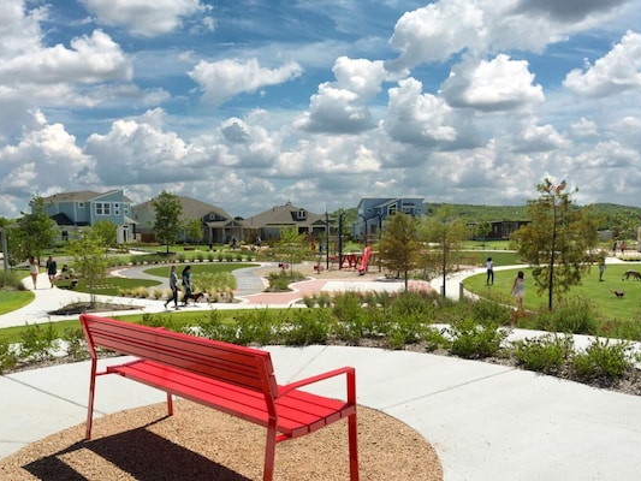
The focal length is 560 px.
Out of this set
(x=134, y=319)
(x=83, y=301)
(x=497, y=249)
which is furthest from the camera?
(x=497, y=249)

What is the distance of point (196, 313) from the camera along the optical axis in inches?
677

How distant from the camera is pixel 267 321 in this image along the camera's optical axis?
10191mm

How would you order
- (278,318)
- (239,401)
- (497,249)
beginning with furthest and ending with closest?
1. (497,249)
2. (278,318)
3. (239,401)

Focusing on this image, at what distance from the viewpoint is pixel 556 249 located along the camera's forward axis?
1793 centimetres

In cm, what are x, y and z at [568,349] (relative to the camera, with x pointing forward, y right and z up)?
(776, 346, -152)

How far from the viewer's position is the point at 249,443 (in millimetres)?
5300

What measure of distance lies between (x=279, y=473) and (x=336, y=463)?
19.4 inches

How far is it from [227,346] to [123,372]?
7.19 feet

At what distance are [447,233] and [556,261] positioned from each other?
31.8ft

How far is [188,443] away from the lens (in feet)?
17.7

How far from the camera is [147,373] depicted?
555 centimetres

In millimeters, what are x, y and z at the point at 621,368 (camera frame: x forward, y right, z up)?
(7013, 3809, -1624)

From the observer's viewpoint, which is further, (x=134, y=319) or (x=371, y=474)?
(x=134, y=319)

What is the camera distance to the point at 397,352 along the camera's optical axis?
879 cm

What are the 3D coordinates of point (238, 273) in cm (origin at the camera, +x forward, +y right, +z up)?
(3756, -542, -220)

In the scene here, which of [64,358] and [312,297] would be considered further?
[312,297]

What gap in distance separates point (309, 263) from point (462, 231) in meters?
19.9

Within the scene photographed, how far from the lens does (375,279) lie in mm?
33195

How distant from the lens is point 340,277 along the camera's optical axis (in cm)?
3507

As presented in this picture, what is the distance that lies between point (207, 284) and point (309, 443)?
22.2 meters

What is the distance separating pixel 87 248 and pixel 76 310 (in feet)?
8.41

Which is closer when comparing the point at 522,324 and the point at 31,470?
the point at 31,470
